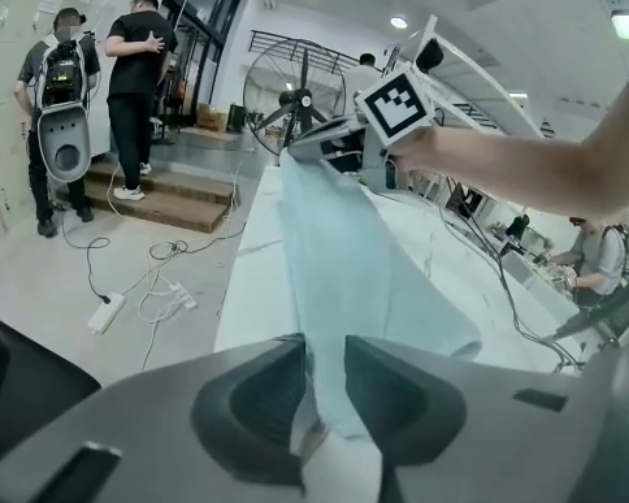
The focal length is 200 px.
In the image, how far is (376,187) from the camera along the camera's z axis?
0.262 m

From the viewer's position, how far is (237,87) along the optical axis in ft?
15.688

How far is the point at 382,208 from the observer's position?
20.74 inches

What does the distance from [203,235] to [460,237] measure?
1.540 metres

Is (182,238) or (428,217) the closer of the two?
(428,217)

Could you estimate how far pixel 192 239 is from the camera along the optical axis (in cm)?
128.7

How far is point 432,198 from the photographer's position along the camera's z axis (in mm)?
4318

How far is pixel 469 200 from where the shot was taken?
2.456 m

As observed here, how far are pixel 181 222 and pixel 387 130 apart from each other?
1584 millimetres

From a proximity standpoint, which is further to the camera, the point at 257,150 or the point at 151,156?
the point at 257,150

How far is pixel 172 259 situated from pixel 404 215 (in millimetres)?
1281

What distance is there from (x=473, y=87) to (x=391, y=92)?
2.095 metres

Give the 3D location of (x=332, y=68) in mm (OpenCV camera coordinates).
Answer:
(510, -6021, 4982)

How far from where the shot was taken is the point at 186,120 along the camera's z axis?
3.857m

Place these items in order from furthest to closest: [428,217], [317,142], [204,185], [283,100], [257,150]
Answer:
1. [257,150]
2. [204,185]
3. [283,100]
4. [428,217]
5. [317,142]

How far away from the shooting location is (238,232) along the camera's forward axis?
1.541 m

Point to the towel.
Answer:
[339, 265]

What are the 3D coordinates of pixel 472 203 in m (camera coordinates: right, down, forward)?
(2.356, -0.708, 2.393)
